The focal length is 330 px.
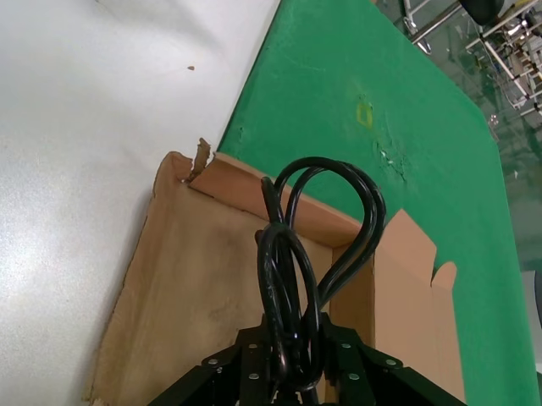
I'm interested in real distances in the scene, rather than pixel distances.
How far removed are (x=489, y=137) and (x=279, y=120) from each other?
59.9 centimetres

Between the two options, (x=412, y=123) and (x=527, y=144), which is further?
(x=527, y=144)

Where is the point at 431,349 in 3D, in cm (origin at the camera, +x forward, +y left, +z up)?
(37.9, -18.3, -16.7)

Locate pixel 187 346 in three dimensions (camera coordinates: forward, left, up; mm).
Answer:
(240, 62, -103)

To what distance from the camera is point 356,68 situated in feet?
1.659

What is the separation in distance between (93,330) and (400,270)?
28.8 cm

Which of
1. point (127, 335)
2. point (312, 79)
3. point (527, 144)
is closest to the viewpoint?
point (127, 335)

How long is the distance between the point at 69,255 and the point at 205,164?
113 millimetres

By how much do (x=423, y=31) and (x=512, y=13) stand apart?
237.7 centimetres

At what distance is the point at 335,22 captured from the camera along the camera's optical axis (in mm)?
518

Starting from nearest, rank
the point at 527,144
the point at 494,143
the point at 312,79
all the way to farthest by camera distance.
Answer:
the point at 312,79 < the point at 494,143 < the point at 527,144

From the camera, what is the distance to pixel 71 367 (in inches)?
8.02

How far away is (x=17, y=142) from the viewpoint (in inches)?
8.96

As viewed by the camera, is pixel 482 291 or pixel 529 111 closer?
pixel 482 291

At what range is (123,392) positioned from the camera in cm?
20.9

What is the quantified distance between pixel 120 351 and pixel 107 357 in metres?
0.019

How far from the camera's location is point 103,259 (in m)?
0.234

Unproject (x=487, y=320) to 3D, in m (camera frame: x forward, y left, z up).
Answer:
(0.489, -0.320, -0.172)

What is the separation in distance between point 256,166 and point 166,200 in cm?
11.5

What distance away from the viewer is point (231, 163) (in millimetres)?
245

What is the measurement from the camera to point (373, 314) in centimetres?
29.0

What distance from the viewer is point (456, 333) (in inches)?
16.92

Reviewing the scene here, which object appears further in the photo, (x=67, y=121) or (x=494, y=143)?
(x=494, y=143)
